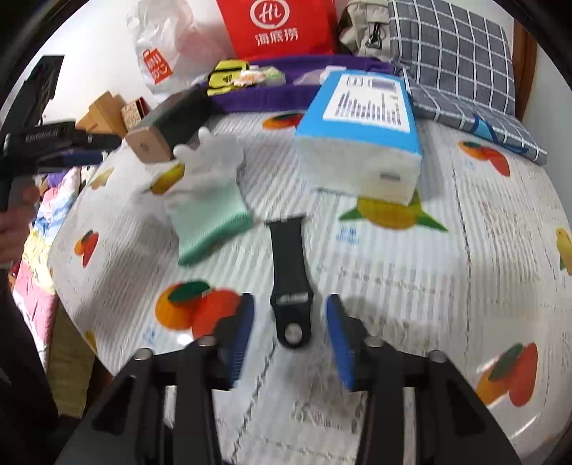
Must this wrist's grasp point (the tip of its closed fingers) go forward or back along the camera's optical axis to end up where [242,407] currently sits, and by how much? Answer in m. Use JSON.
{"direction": "back", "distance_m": 0.022}

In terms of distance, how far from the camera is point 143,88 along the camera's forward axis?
22.61 inches

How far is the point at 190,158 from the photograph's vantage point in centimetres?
22.4

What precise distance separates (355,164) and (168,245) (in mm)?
173

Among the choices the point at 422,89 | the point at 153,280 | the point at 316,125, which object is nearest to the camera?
the point at 316,125

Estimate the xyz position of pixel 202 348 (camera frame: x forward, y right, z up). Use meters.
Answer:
(0.067, -0.031, -0.037)

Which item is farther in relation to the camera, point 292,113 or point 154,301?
point 292,113

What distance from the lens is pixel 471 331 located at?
102mm

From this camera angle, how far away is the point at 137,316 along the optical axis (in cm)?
15.1

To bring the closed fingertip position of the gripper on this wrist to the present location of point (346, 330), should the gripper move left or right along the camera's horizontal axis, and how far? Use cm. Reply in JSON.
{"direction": "right", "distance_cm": 2.1}

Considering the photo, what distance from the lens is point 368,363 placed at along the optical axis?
6.3cm

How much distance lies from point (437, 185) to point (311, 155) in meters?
0.121

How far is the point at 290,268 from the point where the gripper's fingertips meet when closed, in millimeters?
26

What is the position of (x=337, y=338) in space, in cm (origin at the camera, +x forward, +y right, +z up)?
(8.3, 1.9, -3.9)

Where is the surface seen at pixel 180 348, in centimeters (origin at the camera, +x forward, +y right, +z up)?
(13.3, -8.0, -7.6)

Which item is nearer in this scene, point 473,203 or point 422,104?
point 473,203

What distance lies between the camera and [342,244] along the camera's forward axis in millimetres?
151

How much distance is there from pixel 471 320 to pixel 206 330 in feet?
0.604

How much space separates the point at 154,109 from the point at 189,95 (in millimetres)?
63

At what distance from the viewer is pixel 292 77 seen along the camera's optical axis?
1.095ft

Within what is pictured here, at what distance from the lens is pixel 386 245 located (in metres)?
0.145

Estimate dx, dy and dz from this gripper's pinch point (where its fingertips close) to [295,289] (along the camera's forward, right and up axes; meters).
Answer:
(0.009, 0.002, 0.008)

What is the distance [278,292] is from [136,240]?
17.3cm

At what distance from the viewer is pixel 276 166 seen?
0.681 ft

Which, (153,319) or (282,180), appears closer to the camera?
(153,319)

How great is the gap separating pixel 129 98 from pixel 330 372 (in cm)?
114.8

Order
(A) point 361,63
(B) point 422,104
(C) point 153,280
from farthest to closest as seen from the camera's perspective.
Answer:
(A) point 361,63
(B) point 422,104
(C) point 153,280
